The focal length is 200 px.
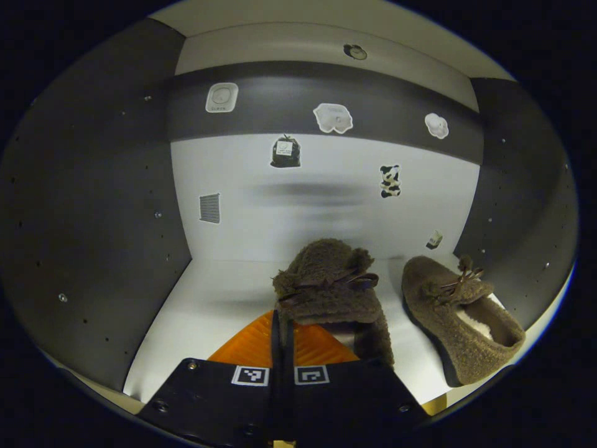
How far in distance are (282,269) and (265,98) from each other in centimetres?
26.1

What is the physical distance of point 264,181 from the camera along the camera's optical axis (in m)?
0.235

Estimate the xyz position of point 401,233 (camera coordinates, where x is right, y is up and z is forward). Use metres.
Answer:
(0.167, -0.017, 0.292)

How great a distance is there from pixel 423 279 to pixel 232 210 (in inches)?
10.13

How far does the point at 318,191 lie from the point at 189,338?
0.823ft

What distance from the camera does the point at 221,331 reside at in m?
0.178

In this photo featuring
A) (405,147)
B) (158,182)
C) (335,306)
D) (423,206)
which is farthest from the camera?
(423,206)

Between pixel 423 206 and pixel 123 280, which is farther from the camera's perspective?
pixel 423 206

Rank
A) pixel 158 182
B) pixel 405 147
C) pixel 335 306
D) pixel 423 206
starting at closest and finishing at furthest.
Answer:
pixel 335 306 → pixel 158 182 → pixel 405 147 → pixel 423 206

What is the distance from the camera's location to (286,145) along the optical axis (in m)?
0.215

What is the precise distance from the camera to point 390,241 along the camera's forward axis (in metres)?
0.297

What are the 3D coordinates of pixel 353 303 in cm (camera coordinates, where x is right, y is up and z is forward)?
(3.7, -6.0, 11.9)

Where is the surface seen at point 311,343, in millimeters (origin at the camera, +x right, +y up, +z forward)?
(9, -74, 91)

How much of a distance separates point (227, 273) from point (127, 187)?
19.3cm

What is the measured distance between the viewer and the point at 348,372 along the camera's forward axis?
5.8cm

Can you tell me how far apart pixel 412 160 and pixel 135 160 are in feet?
1.107

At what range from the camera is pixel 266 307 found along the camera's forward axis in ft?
0.721

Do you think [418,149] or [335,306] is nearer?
[335,306]

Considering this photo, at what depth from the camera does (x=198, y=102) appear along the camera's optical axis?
175 mm

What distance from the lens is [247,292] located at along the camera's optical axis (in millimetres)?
240

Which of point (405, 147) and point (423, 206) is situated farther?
point (423, 206)

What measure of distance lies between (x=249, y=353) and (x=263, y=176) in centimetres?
20.8

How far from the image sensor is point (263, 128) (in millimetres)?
203
